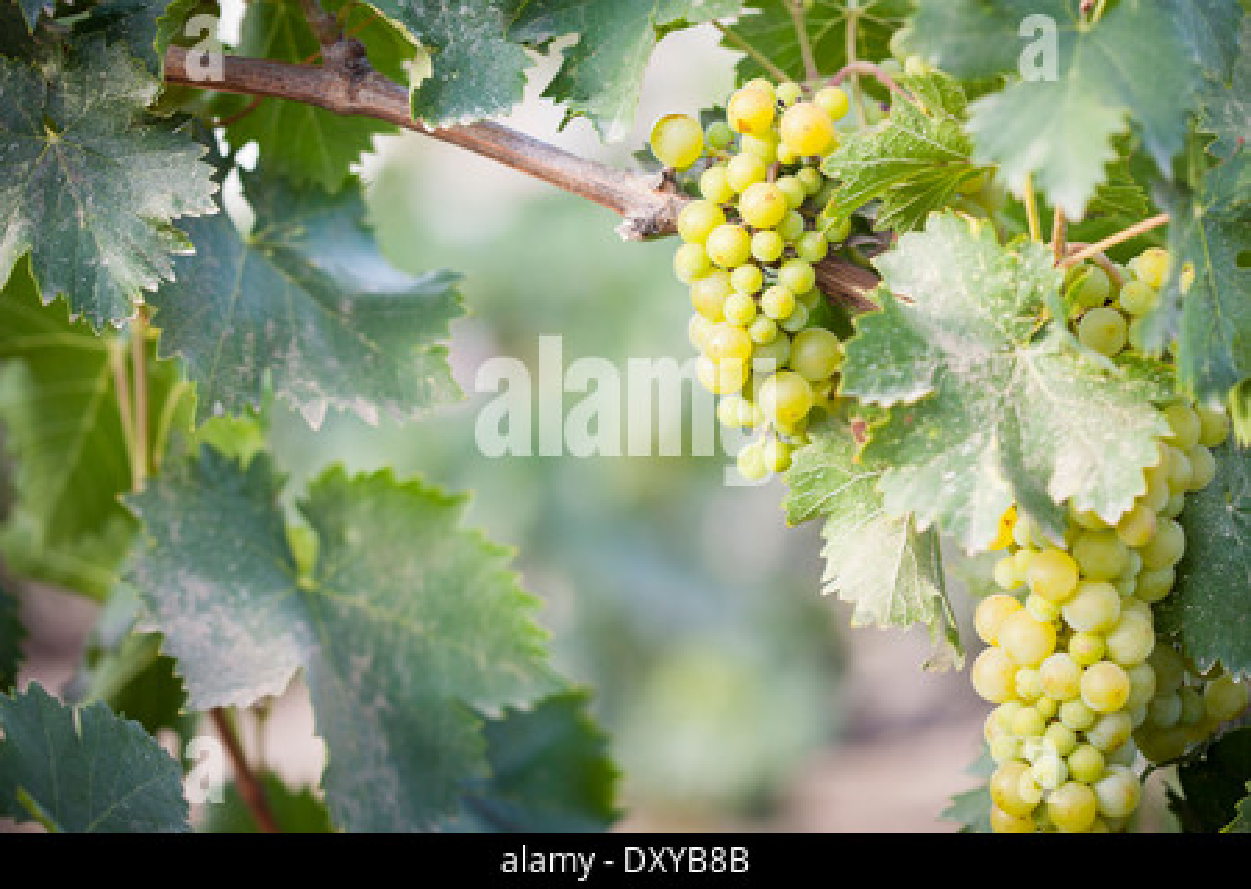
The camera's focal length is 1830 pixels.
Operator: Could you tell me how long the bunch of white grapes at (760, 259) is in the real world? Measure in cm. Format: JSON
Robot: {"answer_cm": 11.5}
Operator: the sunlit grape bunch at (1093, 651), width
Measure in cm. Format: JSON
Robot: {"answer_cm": 8.1}
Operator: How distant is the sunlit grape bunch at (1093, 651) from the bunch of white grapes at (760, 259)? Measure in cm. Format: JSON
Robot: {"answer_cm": 14.7}
